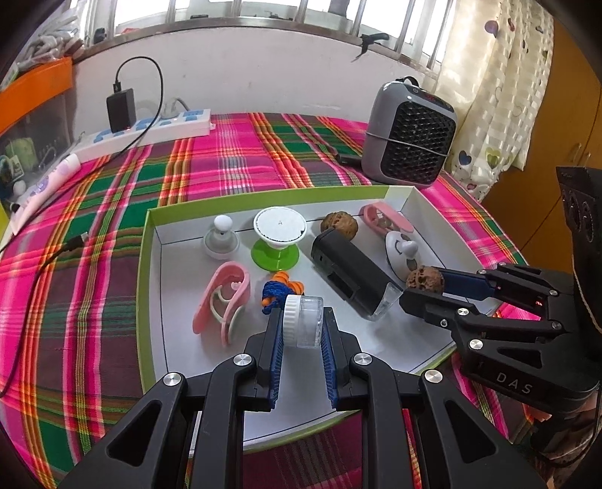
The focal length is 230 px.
Question: Give the depth of the white lid at [303, 320] relative to the camera.
Answer: Roughly 10.6 centimeters

Question: Give the depth of the worktop at [226, 166] relative to the camera.
Answer: Roughly 23.6 centimeters

Question: Give the depth of the spot at pixel [318, 424] relative to the camera.
Answer: Roughly 7.4 centimeters

Question: Give the depth of the spot at pixel [326, 289] relative to the camera.
Answer: Roughly 15.5 centimeters

Question: Give the depth of the grey fan heater at [412, 137] relative to the camera.
Answer: Roughly 21.7 centimeters

Question: Give the depth of the spot at pixel [252, 108] relative to the camera.
Answer: Roughly 43.5 centimeters

